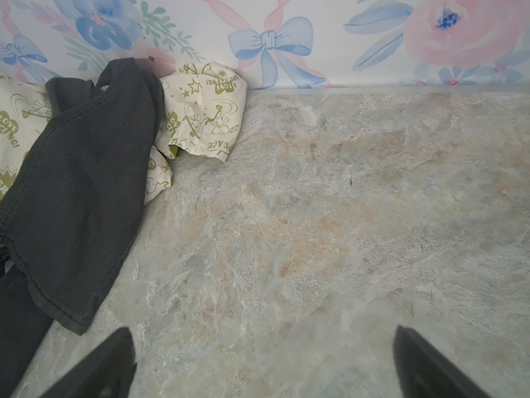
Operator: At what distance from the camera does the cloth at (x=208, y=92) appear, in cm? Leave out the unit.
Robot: 47.2
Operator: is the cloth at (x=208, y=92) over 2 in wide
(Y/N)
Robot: Y
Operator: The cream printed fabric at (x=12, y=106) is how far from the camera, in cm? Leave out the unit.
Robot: 39.7
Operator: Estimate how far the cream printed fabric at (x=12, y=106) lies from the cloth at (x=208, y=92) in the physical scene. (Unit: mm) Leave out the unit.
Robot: 281
